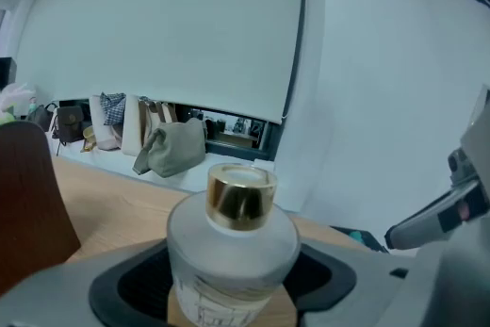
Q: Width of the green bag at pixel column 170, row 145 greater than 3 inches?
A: yep
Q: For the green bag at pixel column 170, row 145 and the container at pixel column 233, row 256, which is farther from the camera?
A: the green bag
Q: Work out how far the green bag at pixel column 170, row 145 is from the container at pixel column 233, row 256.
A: about 16.0 inches
